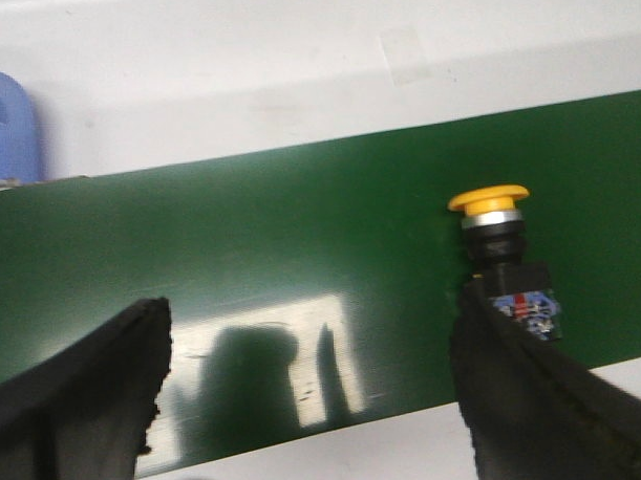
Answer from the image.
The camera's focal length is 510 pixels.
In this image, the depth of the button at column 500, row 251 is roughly 25.6 cm.
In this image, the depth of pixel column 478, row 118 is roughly 29.3 cm.
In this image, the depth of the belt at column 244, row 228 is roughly 26.7 cm.
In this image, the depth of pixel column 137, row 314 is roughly 10.5 cm.
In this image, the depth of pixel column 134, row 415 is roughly 10.1 cm.
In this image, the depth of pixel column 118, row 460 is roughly 9.5 cm.
